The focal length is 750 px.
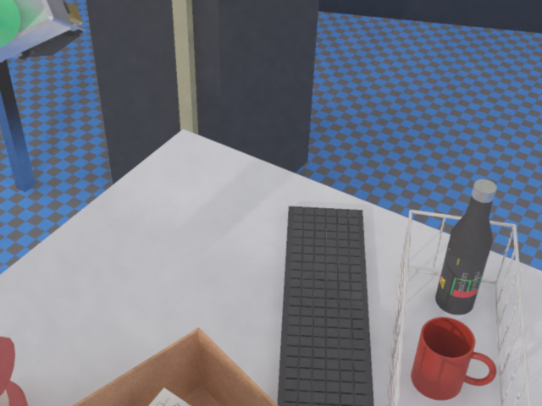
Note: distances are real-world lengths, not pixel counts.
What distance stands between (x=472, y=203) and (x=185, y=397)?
1.560ft

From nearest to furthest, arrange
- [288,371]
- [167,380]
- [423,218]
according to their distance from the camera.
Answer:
[167,380] < [288,371] < [423,218]

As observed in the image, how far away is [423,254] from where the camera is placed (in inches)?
49.27

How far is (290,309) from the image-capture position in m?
1.130

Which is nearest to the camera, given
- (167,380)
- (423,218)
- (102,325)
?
(167,380)

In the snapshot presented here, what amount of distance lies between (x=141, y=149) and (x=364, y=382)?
167.2 cm

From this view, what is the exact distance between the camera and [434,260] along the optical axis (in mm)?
1194

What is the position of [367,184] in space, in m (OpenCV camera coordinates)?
(0.369, -0.070, 2.887)

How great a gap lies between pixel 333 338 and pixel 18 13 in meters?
0.606

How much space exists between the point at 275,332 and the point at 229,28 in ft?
3.983

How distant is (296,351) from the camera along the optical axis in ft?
3.511

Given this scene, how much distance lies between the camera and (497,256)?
1251 millimetres

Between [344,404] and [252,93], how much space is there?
1.508m

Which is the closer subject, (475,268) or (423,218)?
(475,268)

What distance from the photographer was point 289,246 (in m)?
1.238

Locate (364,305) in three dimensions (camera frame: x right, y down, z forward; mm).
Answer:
(142, 156, 1143)

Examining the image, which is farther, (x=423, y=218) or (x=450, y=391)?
(x=423, y=218)

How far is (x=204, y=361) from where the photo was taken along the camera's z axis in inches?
39.04

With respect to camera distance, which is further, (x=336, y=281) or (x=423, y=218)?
(x=423, y=218)

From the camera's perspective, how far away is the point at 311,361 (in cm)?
105.7

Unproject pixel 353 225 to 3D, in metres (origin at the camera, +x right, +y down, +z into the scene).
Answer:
(0.140, 0.038, 1.280)

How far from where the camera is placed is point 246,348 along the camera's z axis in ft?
3.589

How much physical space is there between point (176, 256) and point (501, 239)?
173.5 centimetres
